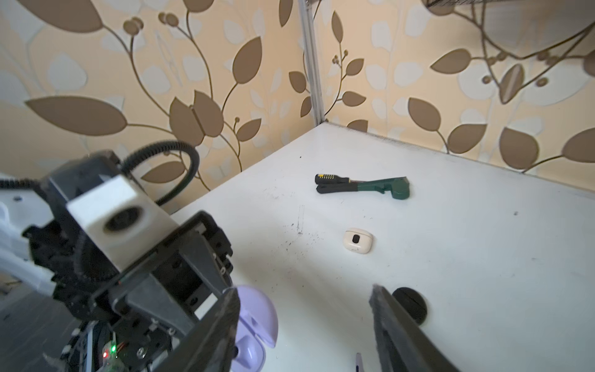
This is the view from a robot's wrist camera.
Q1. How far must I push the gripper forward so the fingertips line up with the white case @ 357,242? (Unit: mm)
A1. 240 mm ahead.

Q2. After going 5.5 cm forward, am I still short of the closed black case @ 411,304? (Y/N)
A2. Y

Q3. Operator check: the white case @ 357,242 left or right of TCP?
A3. That's right.

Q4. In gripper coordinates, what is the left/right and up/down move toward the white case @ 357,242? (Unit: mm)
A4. The gripper should go 103 mm right and 188 mm down.

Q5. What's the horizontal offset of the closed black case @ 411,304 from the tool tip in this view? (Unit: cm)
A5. Something like 15.6 cm right.

